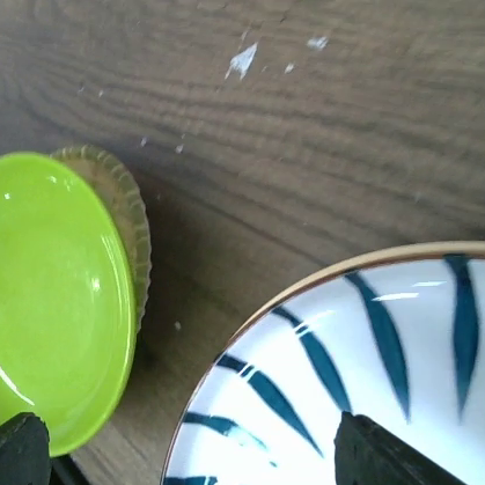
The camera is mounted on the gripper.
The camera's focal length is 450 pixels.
### In the picture, is moving to the green plate at column 34, row 307 from the centre a move away from or towards the right edge?
A: towards B: away from
B: away from

### If the image were mistakenly rotated 180 degrees, which side of centre would the green plate at column 34, row 307 land on, right or left?
A: left B: right
B: right

